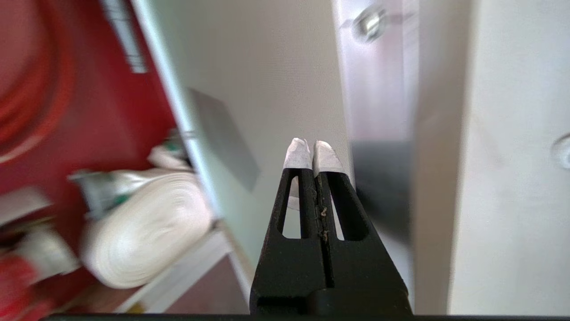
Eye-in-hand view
What's the distance from my viewpoint to the door at [267, 67]? Give it in cm. No need to be exact. Reply in plain English. Answer: In camera coordinates, the door at [267, 67] has a depth of 39 centimetres.
is the spot at [179, 201] closer than 28 centimetres to the camera
Write 1 for yes and 0 for no. Answer: 0
depth of the spot at [118, 143]
Give it in cm. No need to be exact. Reply in plain English. Answer: The depth of the spot at [118, 143] is 67 centimetres.
What depth does the camera see the spot at [126, 179] at? Give it in cm. No need to be exact. Reply in plain English. Answer: The scene depth at the spot at [126, 179] is 61 centimetres.
How far away from the viewer does the spot at [118, 204] sit? Give it in cm. No need to be exact. Reply in plain English. Answer: Seen from the camera, the spot at [118, 204] lies at a depth of 61 centimetres.
Let me know the depth of the spot at [14, 92]. Give it in cm. No need to be exact. Reply in plain English. Answer: The spot at [14, 92] sits 43 centimetres from the camera.
How far does the camera sit from the spot at [210, 242]? Give it in cm. No need to be exact. Reply in plain English. Answer: The spot at [210, 242] sits 73 centimetres from the camera.
Give me the depth of the spot at [188, 263]. Give it in cm. No need to be exact. Reply in plain English. Answer: The depth of the spot at [188, 263] is 69 centimetres.
